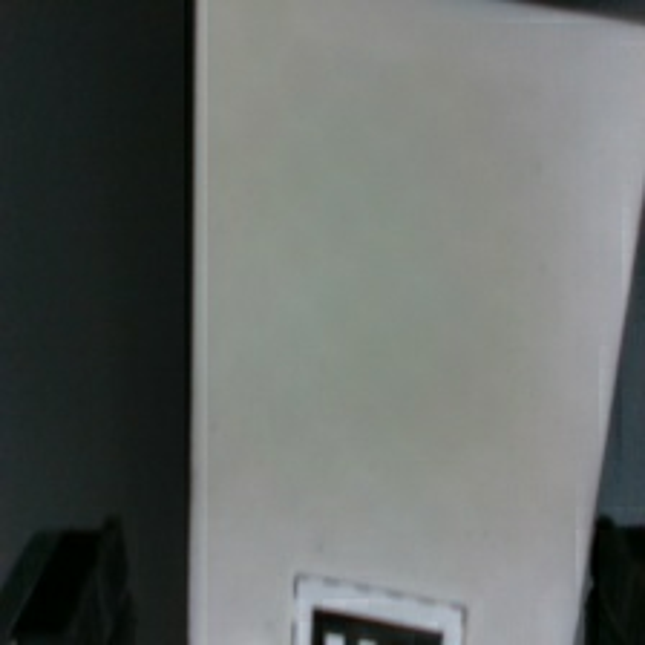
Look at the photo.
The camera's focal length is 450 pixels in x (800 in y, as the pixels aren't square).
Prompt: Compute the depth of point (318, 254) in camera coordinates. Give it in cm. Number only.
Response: 6.1

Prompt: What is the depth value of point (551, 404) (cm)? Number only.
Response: 6.2

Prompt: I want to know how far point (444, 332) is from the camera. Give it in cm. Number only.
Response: 6.1

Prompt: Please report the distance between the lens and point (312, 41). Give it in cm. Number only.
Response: 5.8

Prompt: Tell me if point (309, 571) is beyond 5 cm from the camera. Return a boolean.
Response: true

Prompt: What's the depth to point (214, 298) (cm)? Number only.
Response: 6.3

